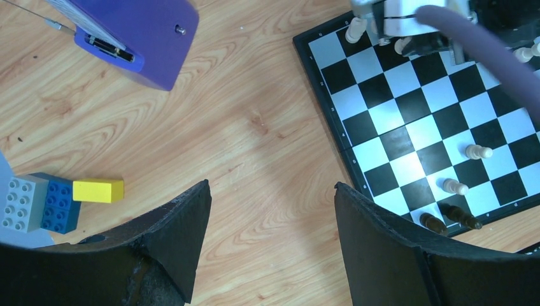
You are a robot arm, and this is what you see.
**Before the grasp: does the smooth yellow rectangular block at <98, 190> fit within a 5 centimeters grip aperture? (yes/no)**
Yes

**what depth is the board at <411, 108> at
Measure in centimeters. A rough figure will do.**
Depth: 31 centimeters.

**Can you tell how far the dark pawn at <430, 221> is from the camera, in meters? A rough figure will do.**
0.30 meters, roughly.

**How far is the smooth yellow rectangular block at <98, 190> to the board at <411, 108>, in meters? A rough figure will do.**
Looks like 0.38 meters.

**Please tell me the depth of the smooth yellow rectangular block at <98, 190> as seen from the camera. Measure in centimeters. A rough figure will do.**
Looks like 33 centimeters.

